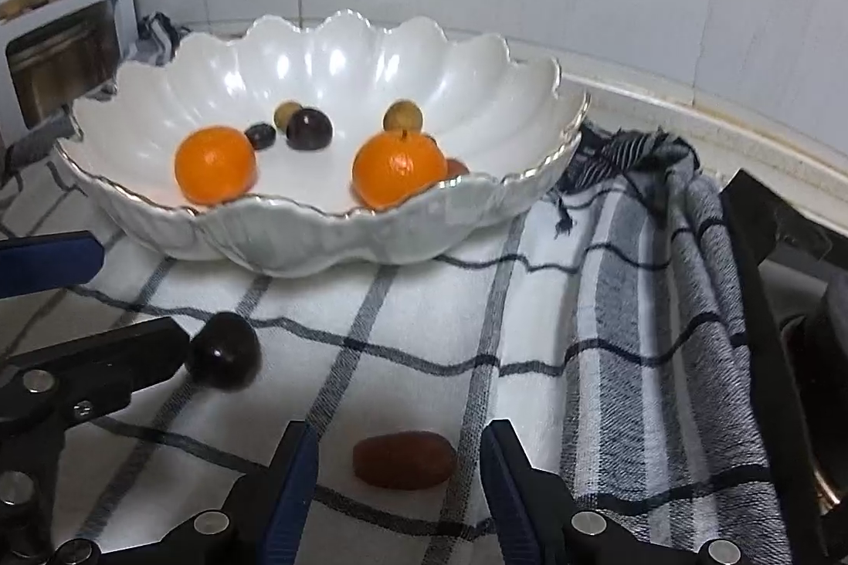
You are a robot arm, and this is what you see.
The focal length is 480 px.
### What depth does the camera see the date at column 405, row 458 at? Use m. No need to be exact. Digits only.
0.14

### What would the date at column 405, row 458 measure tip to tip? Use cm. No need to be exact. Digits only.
3

